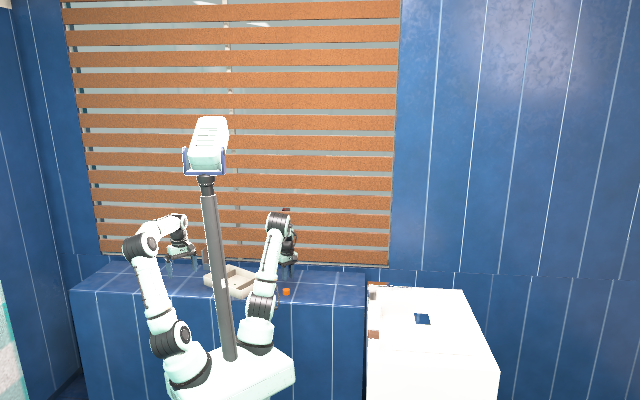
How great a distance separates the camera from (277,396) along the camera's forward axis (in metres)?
2.041

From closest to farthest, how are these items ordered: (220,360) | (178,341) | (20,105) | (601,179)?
1. (178,341)
2. (220,360)
3. (601,179)
4. (20,105)

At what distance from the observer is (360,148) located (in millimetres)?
2009

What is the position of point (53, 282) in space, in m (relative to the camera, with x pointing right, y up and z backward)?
(-1.587, -0.491, -2.356)

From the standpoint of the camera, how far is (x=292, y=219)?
215.4 cm

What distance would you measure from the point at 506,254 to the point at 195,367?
1614mm

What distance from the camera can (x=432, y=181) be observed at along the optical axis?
2022mm

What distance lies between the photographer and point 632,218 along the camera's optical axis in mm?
1960

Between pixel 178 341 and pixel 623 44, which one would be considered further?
pixel 623 44

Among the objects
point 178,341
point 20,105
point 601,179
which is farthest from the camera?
point 20,105

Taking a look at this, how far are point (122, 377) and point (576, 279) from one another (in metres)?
2.464

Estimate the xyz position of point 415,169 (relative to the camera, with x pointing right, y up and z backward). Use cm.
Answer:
(48.6, 15.5, -201.6)

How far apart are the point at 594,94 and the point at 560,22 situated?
36.7cm

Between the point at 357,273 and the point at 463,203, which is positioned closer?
the point at 463,203

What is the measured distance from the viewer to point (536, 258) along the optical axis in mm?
2070

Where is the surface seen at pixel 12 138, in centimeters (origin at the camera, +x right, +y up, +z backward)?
(-159.6, 31.9, -205.4)

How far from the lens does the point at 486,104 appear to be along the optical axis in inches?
74.58

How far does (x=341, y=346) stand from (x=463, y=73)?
1428mm

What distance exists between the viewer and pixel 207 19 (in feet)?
6.312

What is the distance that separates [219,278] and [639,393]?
8.001 ft

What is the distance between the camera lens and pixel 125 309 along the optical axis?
2.001 meters

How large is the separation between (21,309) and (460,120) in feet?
8.223
